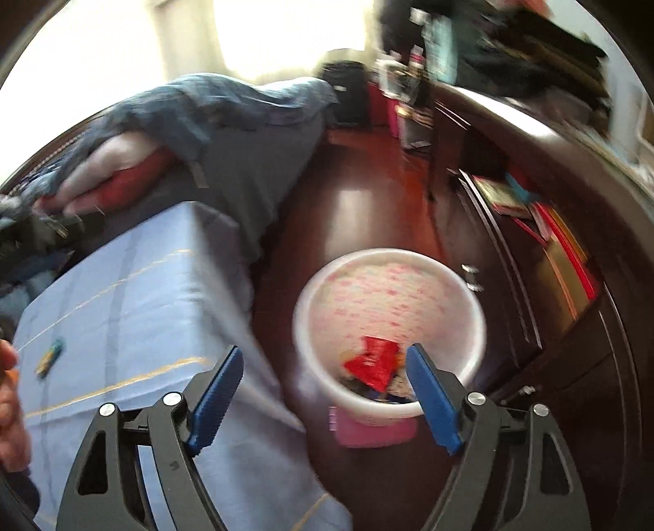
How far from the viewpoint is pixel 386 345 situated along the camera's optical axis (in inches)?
17.44

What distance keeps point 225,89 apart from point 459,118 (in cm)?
70.3

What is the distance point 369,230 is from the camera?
3.514ft

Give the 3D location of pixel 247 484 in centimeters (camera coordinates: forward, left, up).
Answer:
(12.1, 5.1, -13.8)

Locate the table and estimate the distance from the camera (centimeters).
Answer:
(135,311), 21.3 centimeters

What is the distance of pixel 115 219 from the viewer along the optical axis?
1.472 feet

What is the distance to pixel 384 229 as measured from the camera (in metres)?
1.07

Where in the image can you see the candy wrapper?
[50, 358]

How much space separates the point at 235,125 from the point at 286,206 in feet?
2.21

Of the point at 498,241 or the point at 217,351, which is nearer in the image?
the point at 217,351

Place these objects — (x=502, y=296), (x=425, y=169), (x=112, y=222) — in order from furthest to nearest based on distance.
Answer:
(x=425, y=169), (x=112, y=222), (x=502, y=296)

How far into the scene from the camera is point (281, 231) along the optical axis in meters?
1.12

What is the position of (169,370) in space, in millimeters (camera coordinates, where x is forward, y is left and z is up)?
(165, 125, -73)

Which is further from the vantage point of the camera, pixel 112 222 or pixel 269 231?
pixel 269 231

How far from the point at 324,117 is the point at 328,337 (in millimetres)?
1742

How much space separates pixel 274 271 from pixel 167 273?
710 mm

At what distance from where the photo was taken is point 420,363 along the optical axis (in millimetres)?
94

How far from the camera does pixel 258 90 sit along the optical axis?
0.67 metres

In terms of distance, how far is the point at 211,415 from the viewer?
70mm
